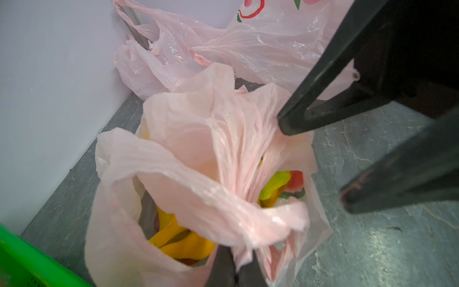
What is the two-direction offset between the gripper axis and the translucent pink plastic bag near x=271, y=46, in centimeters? Right by 7.3 centimeters, up by 10.1 centimeters
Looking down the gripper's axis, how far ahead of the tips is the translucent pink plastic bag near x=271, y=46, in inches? Around 10.7 inches
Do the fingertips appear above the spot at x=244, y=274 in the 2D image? Yes
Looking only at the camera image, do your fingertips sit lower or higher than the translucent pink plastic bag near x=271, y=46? Lower
